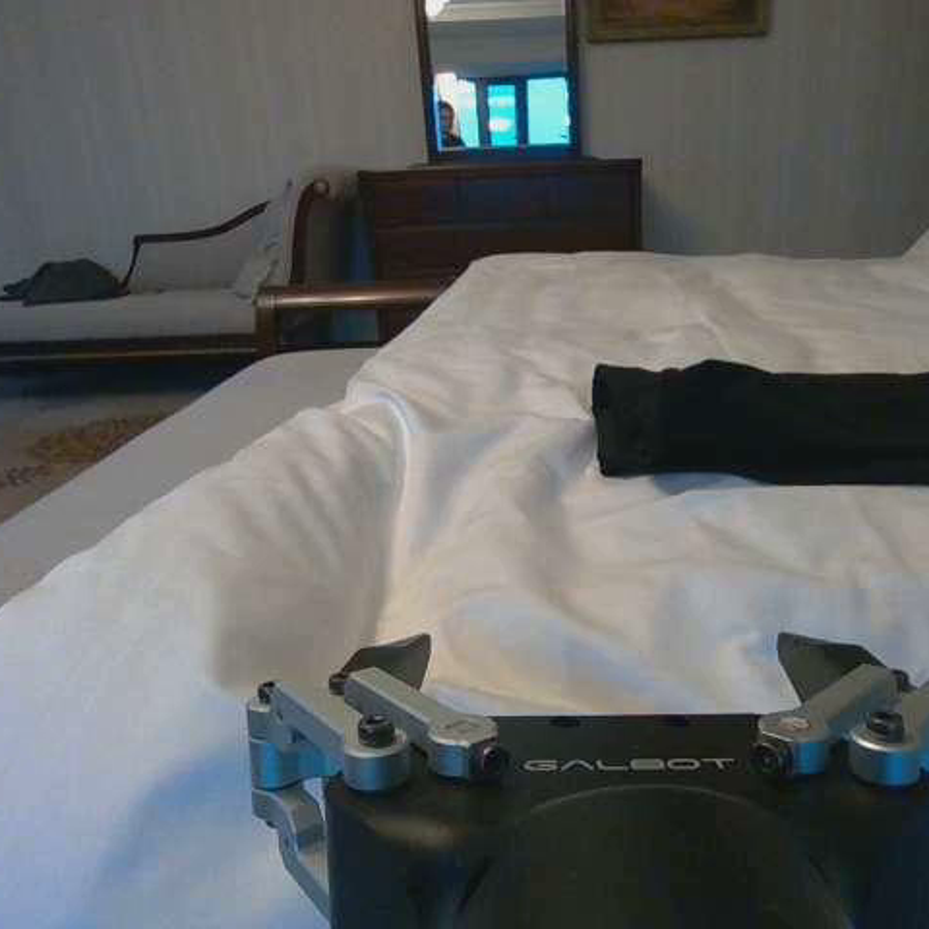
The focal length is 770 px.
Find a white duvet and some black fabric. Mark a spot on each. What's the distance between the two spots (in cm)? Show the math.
White duvet: at (438, 504), depth ~ 47.7 cm
Black fabric: at (60, 281), depth ~ 330.3 cm
Difference across the image ~ 228.9 cm
Depth difference = 330.3 - 47.7 = 282.6 cm
Straight-line distance = sqrt(difference across the image**2 + depth difference**2) = sqrt(228.9**2 + 282.6**2) = 363.7 cm
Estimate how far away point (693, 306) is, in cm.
100.8
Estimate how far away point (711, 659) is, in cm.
31.3
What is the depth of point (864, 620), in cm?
33.0
